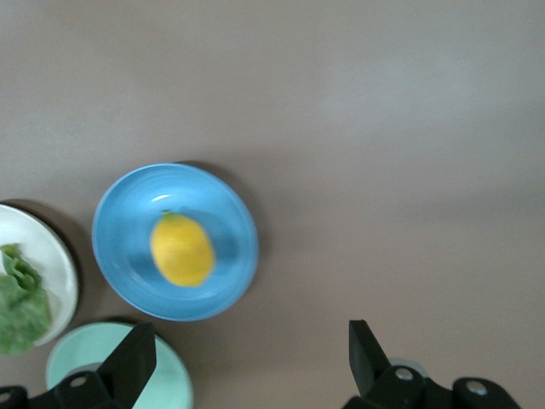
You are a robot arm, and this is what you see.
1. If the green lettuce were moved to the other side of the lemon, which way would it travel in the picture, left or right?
right
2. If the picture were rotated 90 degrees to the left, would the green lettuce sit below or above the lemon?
below
